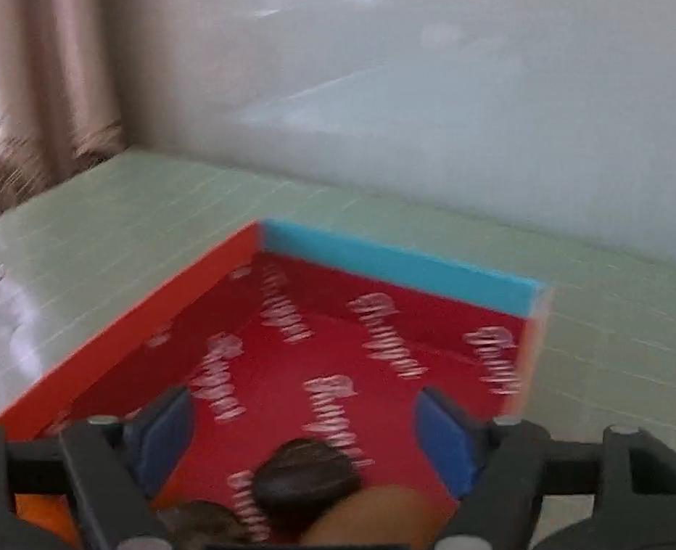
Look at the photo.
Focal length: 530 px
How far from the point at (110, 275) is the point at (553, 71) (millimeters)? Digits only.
373

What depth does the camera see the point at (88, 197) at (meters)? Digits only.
0.496

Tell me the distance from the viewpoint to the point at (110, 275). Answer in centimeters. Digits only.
37.3

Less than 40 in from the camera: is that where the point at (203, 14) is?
yes

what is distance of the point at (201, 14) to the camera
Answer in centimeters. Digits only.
53.1

